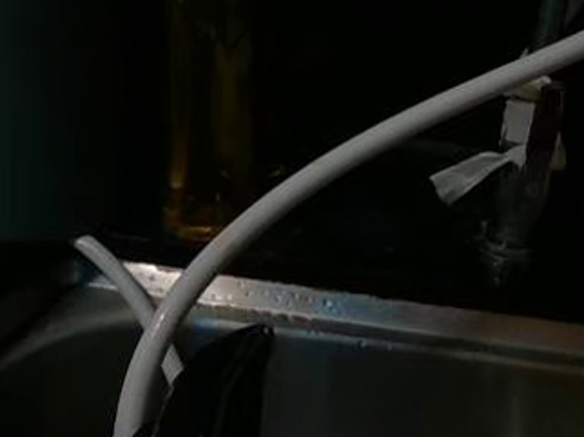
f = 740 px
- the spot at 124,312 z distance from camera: 16.4 inches
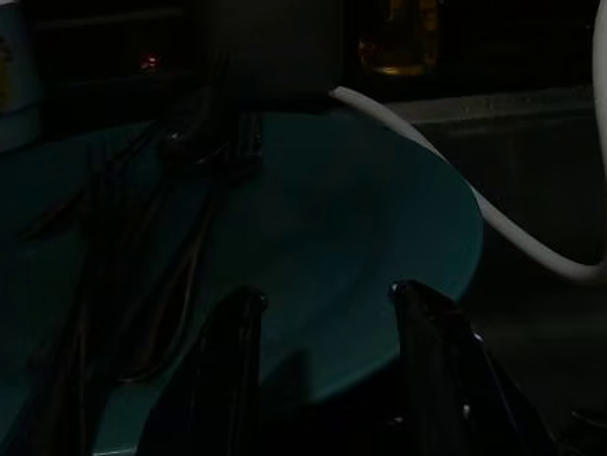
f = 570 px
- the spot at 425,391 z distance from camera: 3.4 inches
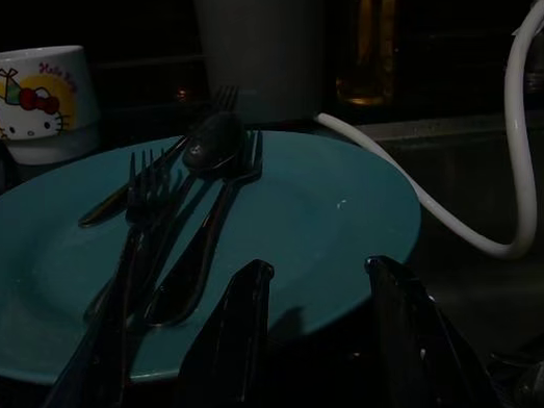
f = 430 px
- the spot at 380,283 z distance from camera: 3.9 inches
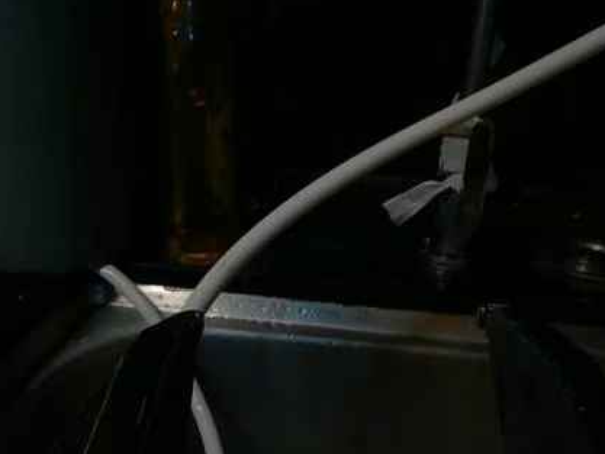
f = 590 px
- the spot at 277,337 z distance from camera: 15.6 inches
